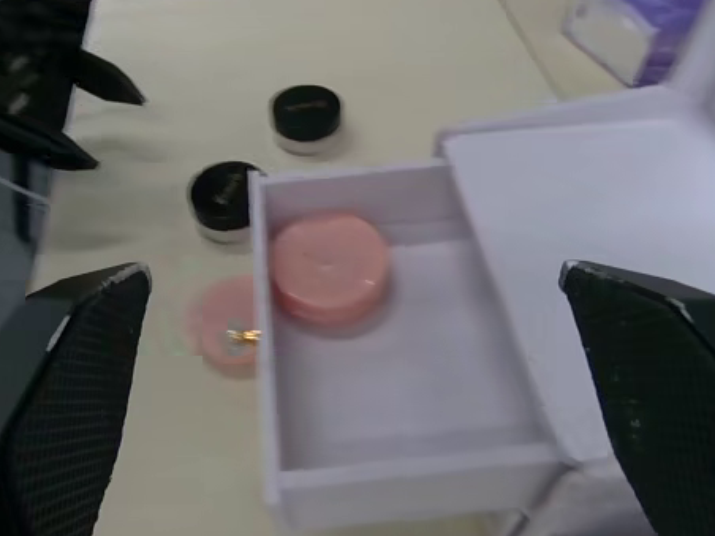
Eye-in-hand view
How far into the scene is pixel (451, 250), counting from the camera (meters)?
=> 0.314 metres
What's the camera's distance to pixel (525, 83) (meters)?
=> 0.518 metres
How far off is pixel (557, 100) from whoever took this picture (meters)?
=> 0.505 metres
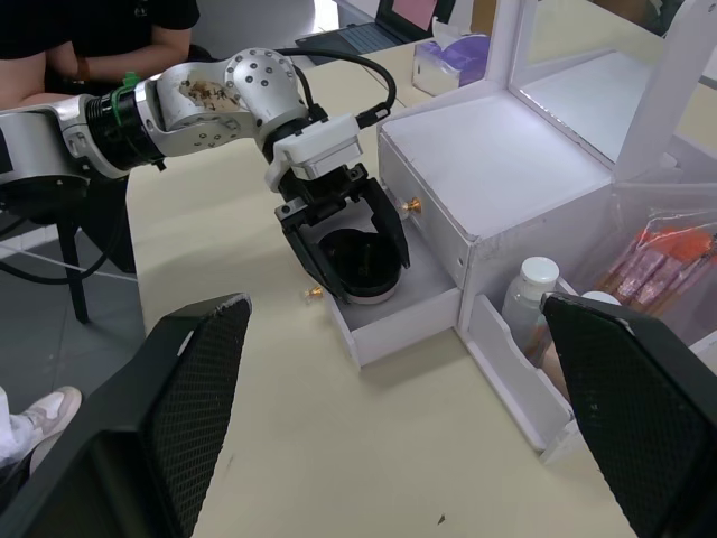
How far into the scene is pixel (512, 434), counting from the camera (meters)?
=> 0.320 metres
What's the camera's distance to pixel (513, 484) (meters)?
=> 0.298 metres
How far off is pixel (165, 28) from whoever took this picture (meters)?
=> 0.918 metres
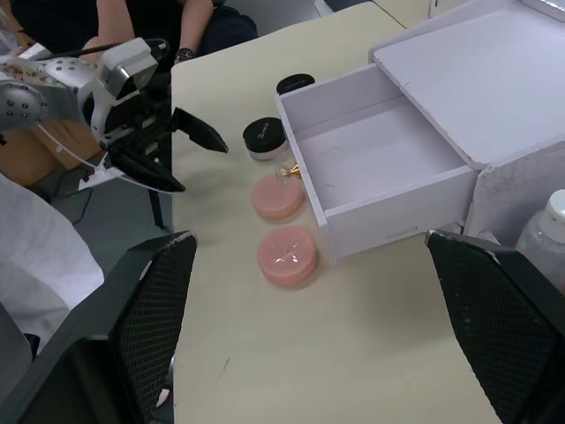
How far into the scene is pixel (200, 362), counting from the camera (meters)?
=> 0.280 metres
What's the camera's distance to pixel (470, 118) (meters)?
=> 0.216 metres
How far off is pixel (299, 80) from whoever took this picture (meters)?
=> 0.469 metres
